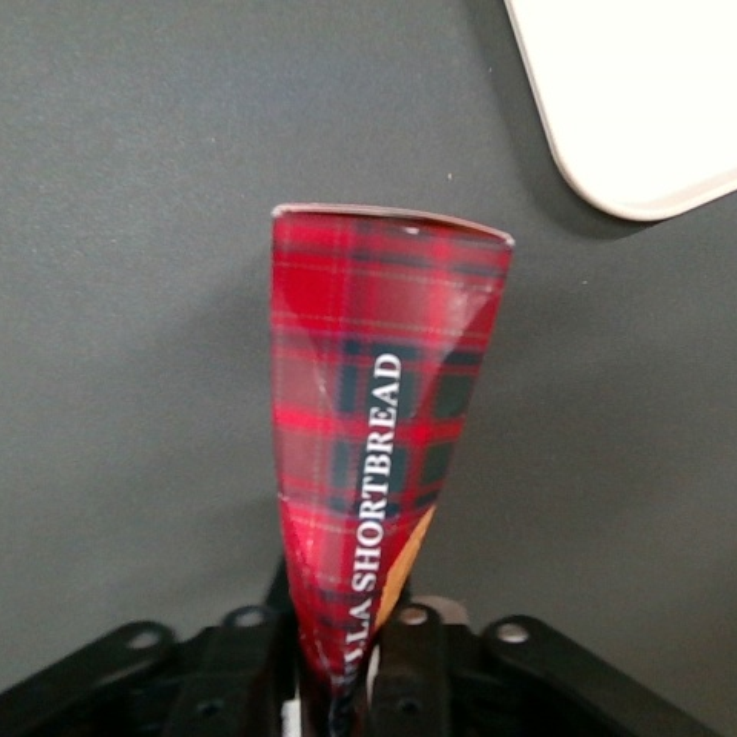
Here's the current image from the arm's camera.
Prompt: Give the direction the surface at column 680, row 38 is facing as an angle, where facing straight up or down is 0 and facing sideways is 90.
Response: 2 degrees

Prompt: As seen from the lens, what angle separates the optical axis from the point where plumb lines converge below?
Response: 14 degrees

